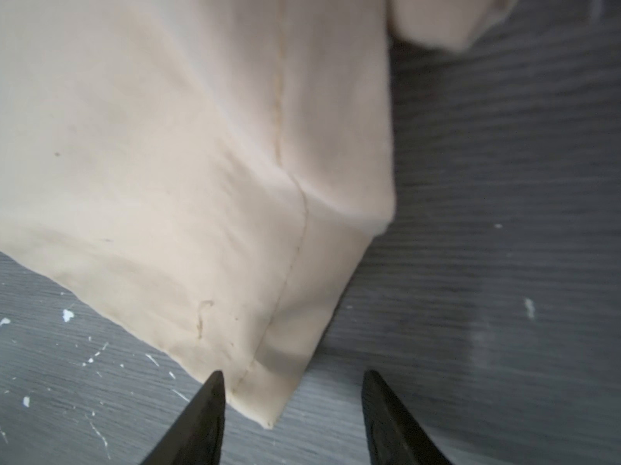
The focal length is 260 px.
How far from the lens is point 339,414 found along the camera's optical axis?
0.10 metres

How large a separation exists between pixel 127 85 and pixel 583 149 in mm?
121

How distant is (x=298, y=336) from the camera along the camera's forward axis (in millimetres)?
97

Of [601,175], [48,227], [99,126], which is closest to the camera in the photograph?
[601,175]

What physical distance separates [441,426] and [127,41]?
0.480ft

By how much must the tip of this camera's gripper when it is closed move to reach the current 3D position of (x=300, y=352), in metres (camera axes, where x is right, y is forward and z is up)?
(0.001, 0.004, 0.009)

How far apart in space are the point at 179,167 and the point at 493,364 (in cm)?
11.0

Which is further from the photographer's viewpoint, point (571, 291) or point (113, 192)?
point (113, 192)

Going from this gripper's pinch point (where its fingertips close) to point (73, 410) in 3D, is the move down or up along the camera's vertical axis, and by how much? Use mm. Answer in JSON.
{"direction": "down", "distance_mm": 57}

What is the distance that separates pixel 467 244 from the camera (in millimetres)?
75

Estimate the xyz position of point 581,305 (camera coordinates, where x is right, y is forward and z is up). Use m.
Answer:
(0.069, 0.070, -0.018)

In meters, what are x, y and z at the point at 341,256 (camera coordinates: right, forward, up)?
(0.010, 0.086, -0.008)

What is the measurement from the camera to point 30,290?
14.9 cm

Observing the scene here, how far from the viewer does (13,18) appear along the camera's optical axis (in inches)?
3.30

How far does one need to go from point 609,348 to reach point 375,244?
0.06m

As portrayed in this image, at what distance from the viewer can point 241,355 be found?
104 mm

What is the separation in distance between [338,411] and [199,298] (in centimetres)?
6.7

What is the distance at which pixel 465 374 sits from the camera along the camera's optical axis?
0.08 metres

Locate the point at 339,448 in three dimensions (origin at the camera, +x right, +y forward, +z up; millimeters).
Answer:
(11, 102, -79)

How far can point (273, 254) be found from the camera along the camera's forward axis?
3.47 inches

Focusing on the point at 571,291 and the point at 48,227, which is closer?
the point at 571,291

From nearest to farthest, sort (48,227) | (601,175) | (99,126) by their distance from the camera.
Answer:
(601,175) → (99,126) → (48,227)

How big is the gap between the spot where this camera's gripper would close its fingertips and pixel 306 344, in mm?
13

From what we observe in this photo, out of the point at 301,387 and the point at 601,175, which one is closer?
the point at 601,175

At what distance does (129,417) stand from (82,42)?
17.0 cm

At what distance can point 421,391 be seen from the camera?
88 mm

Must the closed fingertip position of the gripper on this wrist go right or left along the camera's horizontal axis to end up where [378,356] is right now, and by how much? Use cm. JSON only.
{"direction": "right", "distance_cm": 2.8}
